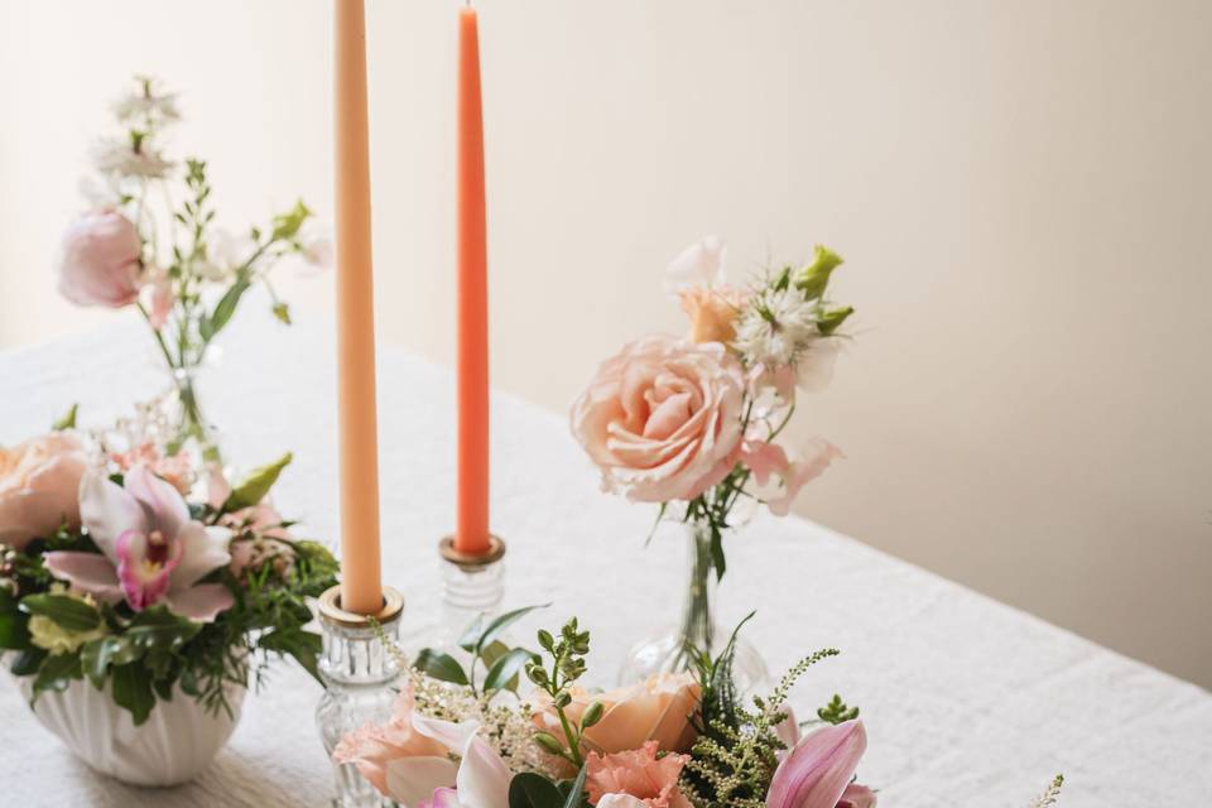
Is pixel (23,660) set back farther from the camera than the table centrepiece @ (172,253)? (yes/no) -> no
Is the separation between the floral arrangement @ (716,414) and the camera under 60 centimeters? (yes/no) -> no
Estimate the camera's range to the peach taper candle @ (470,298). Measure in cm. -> I'd say 87.1 centimeters.
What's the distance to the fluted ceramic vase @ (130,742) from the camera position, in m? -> Looks like 0.946 meters.
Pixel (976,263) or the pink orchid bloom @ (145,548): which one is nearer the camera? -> The pink orchid bloom @ (145,548), I think.
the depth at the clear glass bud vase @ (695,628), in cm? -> It's roughly 102.2 centimeters from the lens.
